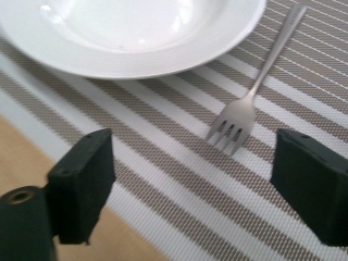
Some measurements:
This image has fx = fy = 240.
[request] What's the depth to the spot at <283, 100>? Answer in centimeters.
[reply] The spot at <283, 100> sits about 17.7 cm away.
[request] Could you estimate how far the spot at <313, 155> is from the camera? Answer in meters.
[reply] 0.074 m or so.
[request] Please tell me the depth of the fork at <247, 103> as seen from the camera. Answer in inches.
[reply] Depth: 6.8 in.
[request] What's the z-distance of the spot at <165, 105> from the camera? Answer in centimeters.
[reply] Depth: 17.4 cm.
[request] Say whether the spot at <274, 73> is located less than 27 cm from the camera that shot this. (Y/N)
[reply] Y
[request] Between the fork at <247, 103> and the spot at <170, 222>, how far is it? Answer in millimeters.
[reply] About 98 mm, straight-line.
